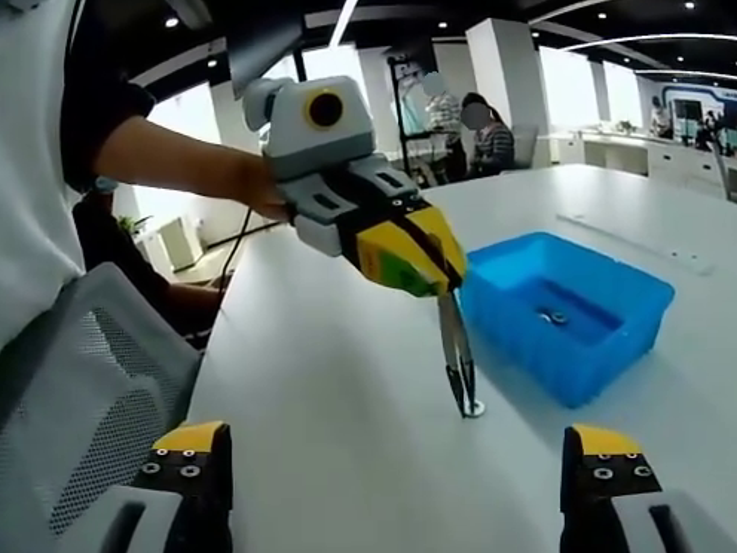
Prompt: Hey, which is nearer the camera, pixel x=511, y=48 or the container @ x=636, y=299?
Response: container @ x=636, y=299

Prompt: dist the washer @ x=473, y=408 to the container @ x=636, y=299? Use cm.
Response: 16.4

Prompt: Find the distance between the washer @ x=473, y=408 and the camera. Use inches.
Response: 7.0

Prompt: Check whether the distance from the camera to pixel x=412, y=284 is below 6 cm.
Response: No.

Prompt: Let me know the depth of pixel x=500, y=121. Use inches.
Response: 78.5

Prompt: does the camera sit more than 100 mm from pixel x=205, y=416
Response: Yes.

